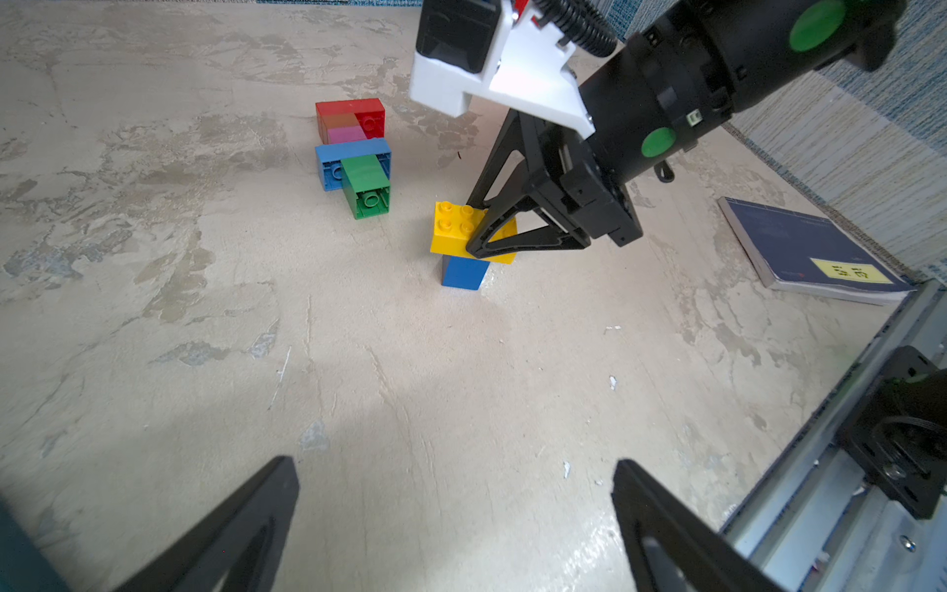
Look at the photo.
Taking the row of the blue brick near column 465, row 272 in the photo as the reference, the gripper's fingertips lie below it.
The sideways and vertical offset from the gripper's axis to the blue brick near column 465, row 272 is 0.5 centimetres to the right and 2.2 centimetres down.
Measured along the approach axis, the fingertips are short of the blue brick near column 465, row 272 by 17.8 centimetres.
